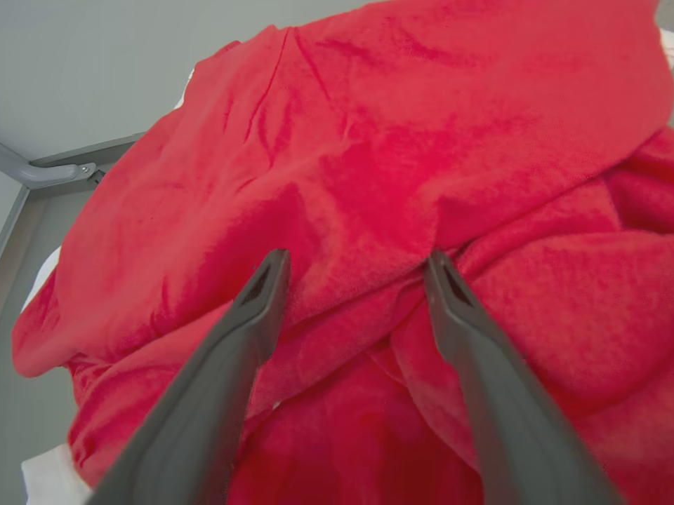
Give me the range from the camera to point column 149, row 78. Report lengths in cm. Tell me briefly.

Looking through the camera, point column 149, row 78 is about 57.5 centimetres away.

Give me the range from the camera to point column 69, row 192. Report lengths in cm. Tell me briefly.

Looking through the camera, point column 69, row 192 is about 89.3 centimetres away.

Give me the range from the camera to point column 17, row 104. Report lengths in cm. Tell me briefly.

Looking through the camera, point column 17, row 104 is about 62.9 centimetres away.

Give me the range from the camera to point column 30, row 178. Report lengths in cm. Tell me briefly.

Looking through the camera, point column 30, row 178 is about 81.3 centimetres away.

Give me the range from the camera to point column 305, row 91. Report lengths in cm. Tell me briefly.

Looking through the camera, point column 305, row 91 is about 15.7 centimetres away.

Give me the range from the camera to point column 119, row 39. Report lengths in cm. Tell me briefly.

Looking through the camera, point column 119, row 39 is about 50.6 centimetres away.

